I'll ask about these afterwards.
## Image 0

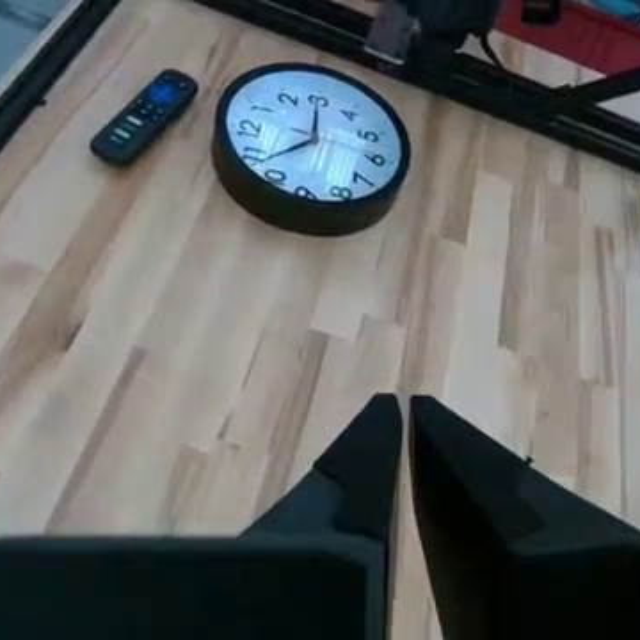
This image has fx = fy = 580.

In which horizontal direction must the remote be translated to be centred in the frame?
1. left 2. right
2
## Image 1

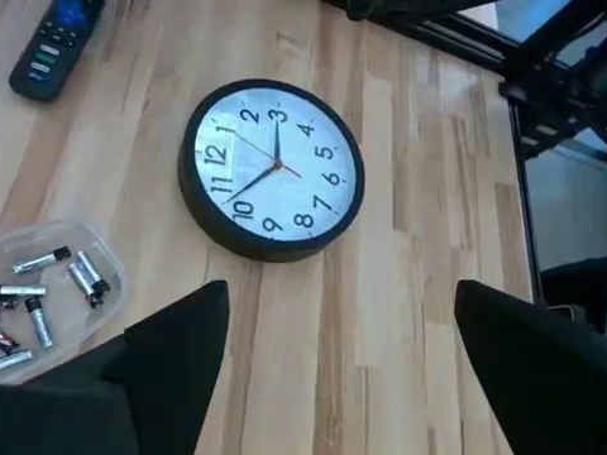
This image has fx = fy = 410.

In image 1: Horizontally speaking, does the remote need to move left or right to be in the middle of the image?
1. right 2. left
1
